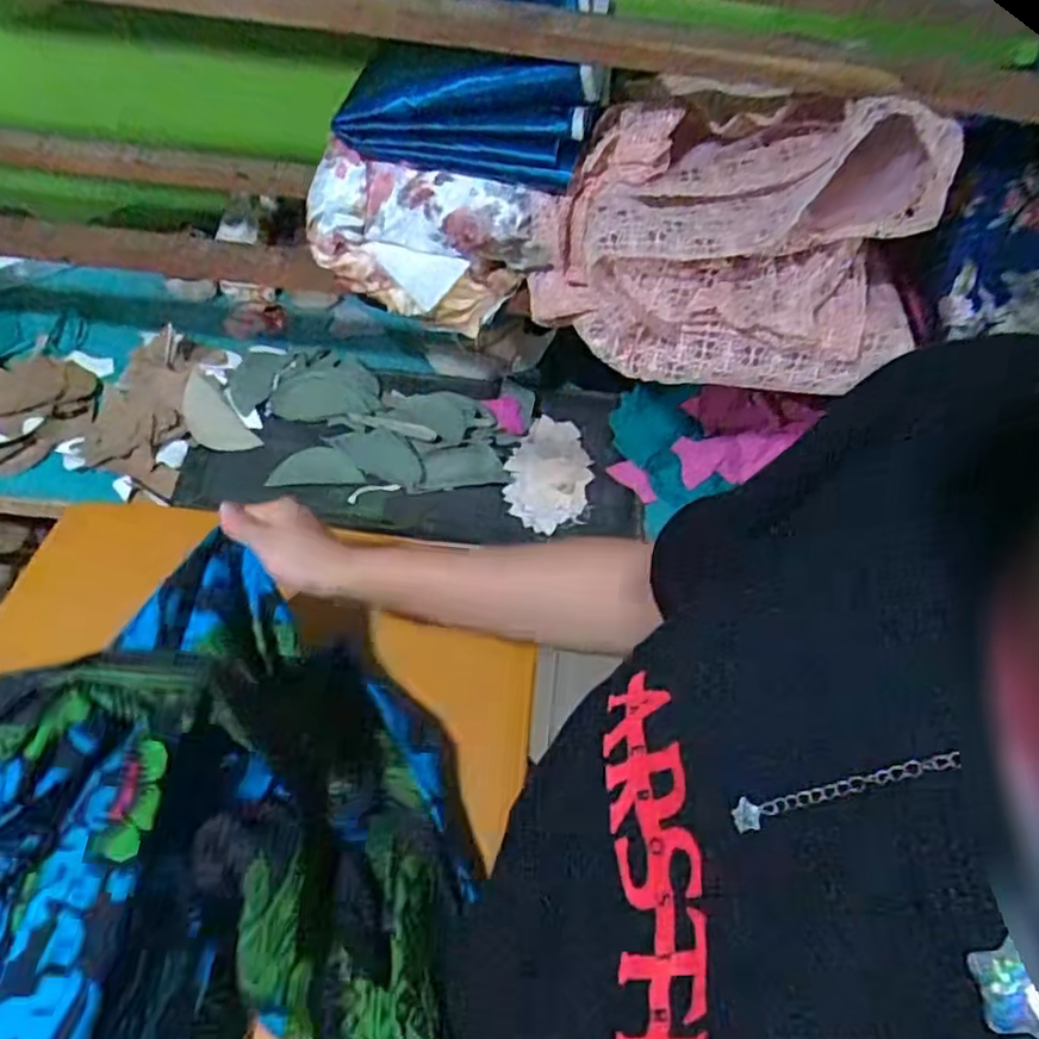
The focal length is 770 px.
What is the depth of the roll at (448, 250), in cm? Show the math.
Endpoints: (307, 195), (560, 258)
Real size ≈ 22.9 cm
Apparent size = √((560 − 307)² + (258 − 195)²) = 261 px
Depth = focal length × real size ÷ apparent size = 770 × 22.9 ÷ 261 = 67.6 cm
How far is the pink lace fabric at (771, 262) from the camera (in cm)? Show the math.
Endpoints: (560, 227), (935, 227)
Real size ≈ 31.1 cm
Apparent size = 935 − 560 = 375 px
Depth = focal length × real size ÷ apparent size = 770 × 31.1 ÷ 375 = 63.9 cm
